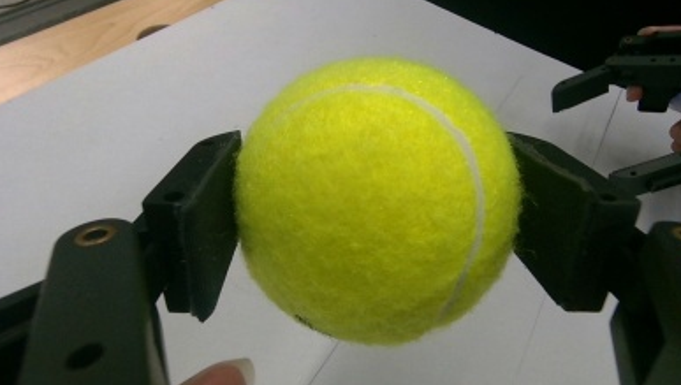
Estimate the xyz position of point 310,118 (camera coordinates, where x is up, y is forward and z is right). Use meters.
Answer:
(0.015, 0.080, -0.006)

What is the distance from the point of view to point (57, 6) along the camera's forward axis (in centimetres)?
150.9

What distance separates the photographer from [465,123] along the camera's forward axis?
8.1 cm

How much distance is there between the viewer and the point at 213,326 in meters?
0.210

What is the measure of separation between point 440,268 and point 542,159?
3.8cm

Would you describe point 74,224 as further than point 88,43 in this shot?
No

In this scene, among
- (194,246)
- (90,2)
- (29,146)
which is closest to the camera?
(194,246)

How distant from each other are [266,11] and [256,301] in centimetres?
31.6

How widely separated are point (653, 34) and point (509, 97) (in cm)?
12.0

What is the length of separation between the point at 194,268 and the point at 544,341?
22.9 centimetres

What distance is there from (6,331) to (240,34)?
357 mm

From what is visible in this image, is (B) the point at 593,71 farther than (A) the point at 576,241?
Yes

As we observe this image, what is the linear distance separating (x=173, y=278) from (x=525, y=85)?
406mm

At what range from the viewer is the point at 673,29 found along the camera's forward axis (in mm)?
273

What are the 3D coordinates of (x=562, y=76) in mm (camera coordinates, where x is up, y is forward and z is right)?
(126, 410, 241)

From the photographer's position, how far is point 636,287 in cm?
7.0

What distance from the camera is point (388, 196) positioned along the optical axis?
0.074 m

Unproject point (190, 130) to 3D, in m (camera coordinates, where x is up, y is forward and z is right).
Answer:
(0.047, 0.290, -0.113)

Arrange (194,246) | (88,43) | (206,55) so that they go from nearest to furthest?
1. (194,246)
2. (206,55)
3. (88,43)

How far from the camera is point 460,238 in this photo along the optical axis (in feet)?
0.254

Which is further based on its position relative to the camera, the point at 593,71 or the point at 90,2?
the point at 90,2

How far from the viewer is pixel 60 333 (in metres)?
0.053

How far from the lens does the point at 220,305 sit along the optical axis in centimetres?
21.7
